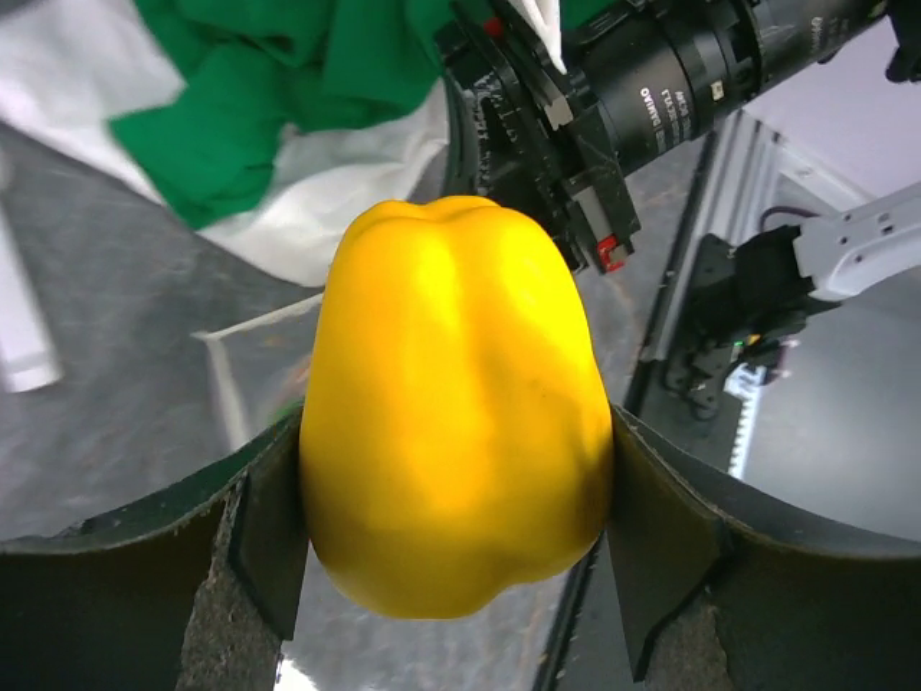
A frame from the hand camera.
Compared to 4 centimeters, is the yellow pepper seen at (458, 438) wider? Write 1 for yes and 0 for no.
Answer:
1
how long is the thing, the yellow pepper seen at (458, 438)
Roughly is fine.
Answer:
around 9 centimeters
Checking: how far is the yellow pepper seen at (458, 438) from my camera right now? Roughly is fine.
Answer:
around 11 centimeters
Can you measure the white cloth seen at (81, 61) to the yellow pepper seen at (458, 438)? Roughly is fine.
Answer:
around 54 centimeters
